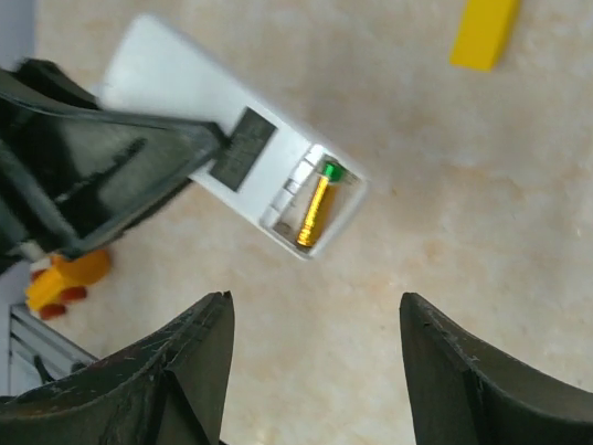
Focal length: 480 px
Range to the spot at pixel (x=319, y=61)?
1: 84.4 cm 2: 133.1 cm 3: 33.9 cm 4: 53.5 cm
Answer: 3
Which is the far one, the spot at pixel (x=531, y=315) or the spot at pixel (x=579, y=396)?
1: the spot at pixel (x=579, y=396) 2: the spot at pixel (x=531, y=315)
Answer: 2
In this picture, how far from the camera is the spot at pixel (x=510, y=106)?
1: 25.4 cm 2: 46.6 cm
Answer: 1
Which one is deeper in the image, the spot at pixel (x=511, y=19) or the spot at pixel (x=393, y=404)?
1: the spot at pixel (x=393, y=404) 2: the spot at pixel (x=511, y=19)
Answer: 1
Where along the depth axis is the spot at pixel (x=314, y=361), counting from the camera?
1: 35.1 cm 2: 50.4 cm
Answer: 1
